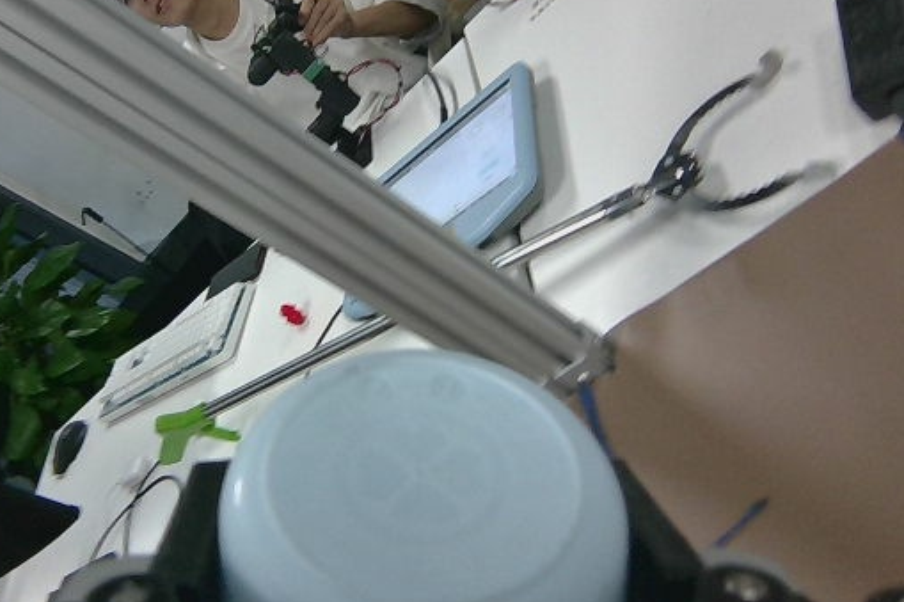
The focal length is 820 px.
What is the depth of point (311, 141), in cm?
44.3
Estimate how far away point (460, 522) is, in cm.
11.5
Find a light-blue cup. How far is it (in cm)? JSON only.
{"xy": [411, 489], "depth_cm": 12.0}
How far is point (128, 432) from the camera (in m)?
1.365
